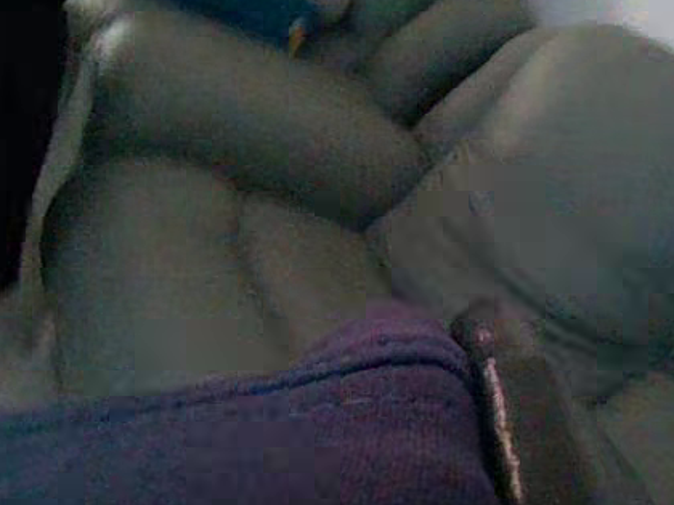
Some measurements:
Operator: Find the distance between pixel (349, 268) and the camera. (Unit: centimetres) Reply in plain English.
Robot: The range from the camera to pixel (349, 268) is 94.2 cm.
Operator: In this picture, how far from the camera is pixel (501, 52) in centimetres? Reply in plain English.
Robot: Relative to the camera, pixel (501, 52) sits at a depth of 107.6 cm.
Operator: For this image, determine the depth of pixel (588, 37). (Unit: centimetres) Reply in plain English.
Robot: From the viewpoint of this photo, pixel (588, 37) is 93.6 cm away.
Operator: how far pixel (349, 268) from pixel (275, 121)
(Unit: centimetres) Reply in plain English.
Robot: Taking depth into account, pixel (349, 268) and pixel (275, 121) are 23.8 cm apart.
